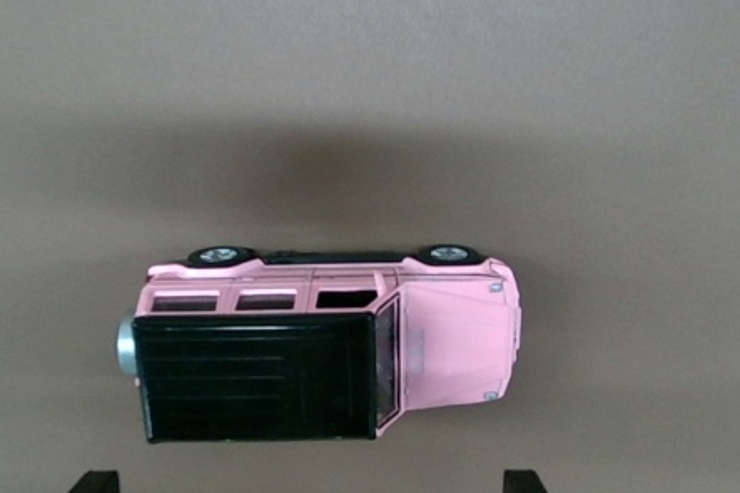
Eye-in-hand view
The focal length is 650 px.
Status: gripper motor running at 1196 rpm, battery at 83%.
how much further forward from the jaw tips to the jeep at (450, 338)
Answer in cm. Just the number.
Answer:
4.8
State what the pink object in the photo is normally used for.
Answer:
Playing with or displaying
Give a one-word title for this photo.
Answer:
Car
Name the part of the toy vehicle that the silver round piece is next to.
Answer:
The rear end
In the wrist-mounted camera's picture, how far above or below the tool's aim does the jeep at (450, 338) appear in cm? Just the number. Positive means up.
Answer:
2.5
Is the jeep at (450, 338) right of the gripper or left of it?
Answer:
right
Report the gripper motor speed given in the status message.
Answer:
The gripper motor is running at 1196 rpm.
